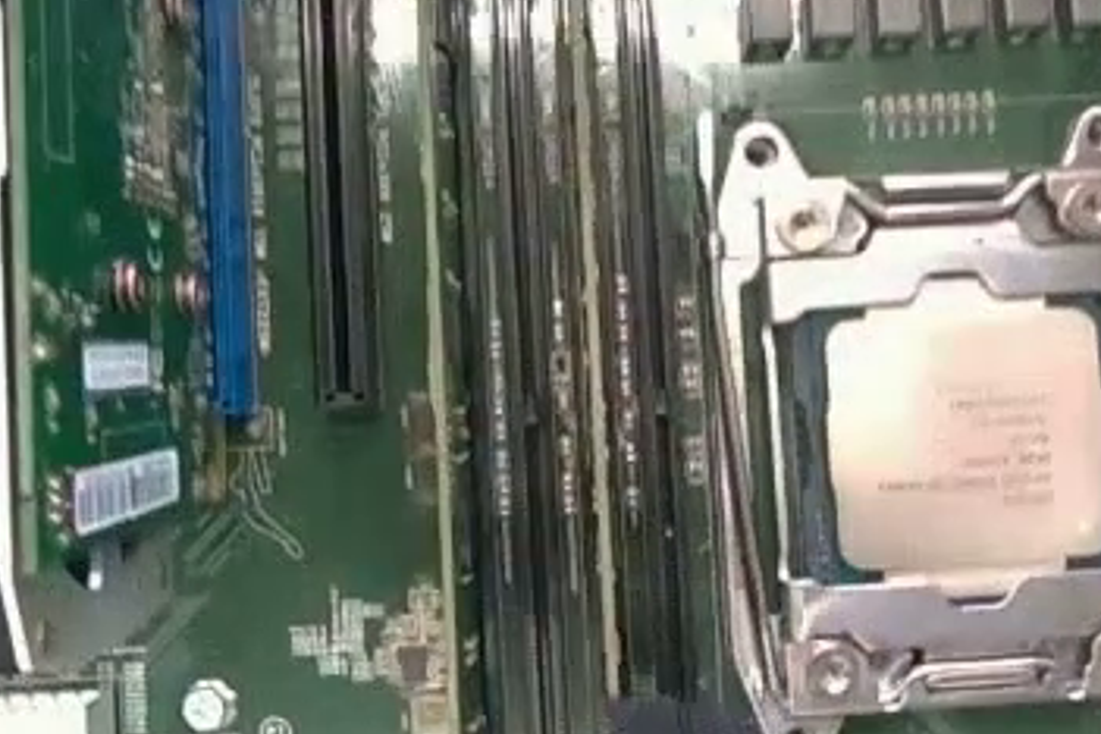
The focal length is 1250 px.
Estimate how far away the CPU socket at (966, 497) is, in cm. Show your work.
Real size: about 8.3 cm
Endpoints: (943, 173), (981, 705)
Size in pixels = sqrt((981 - 943)^2 + (705 - 173)^2) = 533 px
Depth = focal length * real size / size in pixels = 1250 * 8.3 / 533 = 19.5 cm
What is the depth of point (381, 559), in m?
0.197
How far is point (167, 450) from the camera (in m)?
0.166
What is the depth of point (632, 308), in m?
0.198
